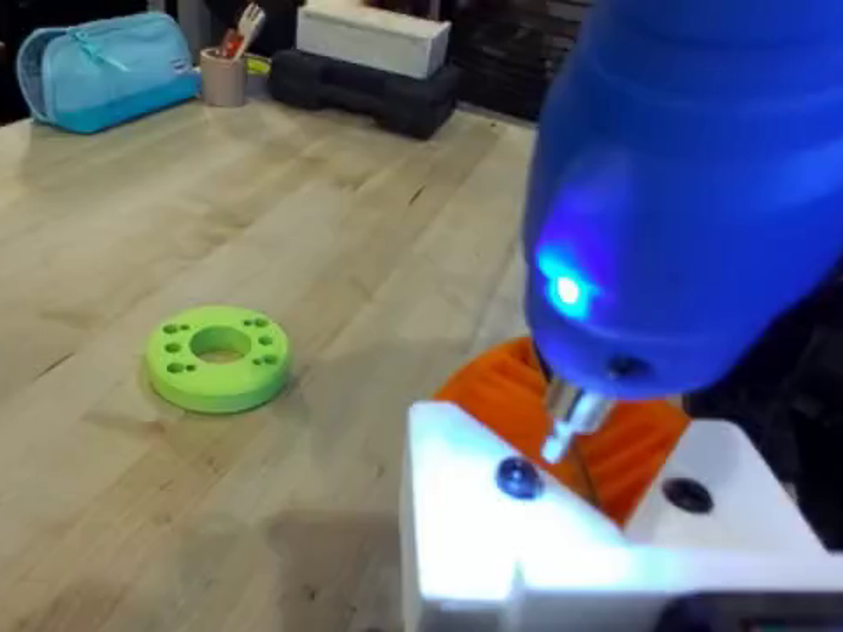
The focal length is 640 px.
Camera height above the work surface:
28.4 cm
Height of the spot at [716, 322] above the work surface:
24.1 cm
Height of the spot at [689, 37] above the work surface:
27.4 cm
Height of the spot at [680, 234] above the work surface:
25.3 cm
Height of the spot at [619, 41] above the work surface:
27.2 cm
